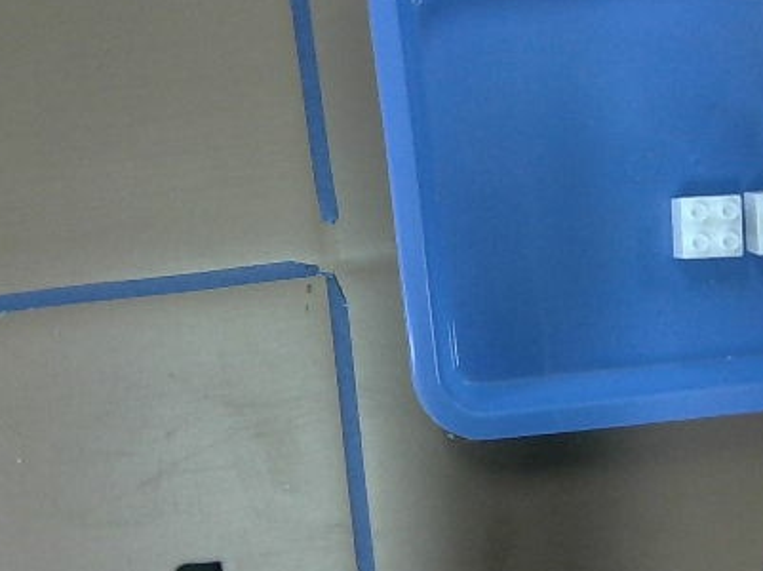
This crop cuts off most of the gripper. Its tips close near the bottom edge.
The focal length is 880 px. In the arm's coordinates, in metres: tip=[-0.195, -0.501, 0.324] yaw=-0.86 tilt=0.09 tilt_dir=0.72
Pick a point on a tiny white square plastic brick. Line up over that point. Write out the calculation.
Tiny white square plastic brick: pixel (706, 221)
Where the gripper would land: (455, 345)
Offset right in the image ~ 0.134 m
Offset up in the image ~ 0.067 m
Image right, in the arm's axes = (cos(yaw), sin(yaw)) = (cos(-0.86), sin(-0.86)) = (0.652, -0.758)
Image up, in the arm's axes = (-sin(yaw), cos(yaw)) = (0.758, 0.652)
Move = offset right * image right + offset up * image up = 0.134 * (0.652, -0.758) + 0.067 * (0.758, 0.652) = (0.138, -0.058) m
New position = tip + move = (-0.195, -0.501) + (0.138, -0.058) = (-0.057, -0.559) m
Distance to move = sqrt(0.138**2 + (-0.058)**2) = 0.150 m
Lined up to begin with (within 0.02 m)? 0.150 >= 0.02, so no
